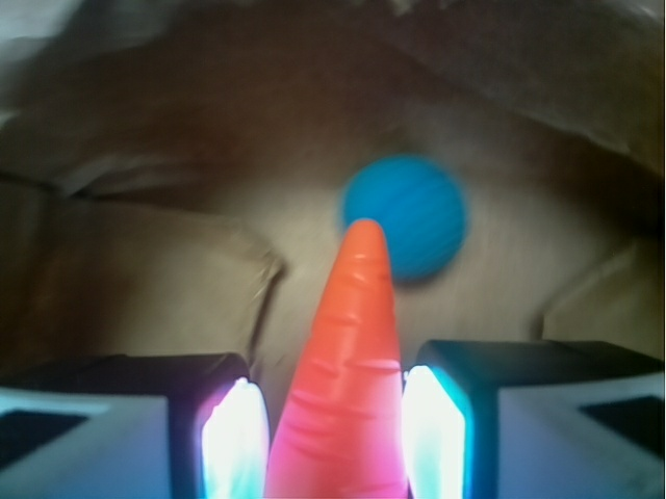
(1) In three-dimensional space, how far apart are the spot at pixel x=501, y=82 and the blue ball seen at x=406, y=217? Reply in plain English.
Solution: About 0.047 m.
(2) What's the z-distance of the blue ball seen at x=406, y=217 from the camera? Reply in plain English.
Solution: Somewhere near 0.112 m.
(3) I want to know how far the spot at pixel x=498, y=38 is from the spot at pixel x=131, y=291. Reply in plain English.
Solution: That's roughly 0.148 m.
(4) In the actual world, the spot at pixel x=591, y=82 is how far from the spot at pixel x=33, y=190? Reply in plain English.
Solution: My estimate is 0.165 m.
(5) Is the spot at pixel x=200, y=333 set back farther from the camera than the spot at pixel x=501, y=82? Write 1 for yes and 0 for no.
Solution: 1
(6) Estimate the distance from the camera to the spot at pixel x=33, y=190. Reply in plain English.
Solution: About 0.115 m.
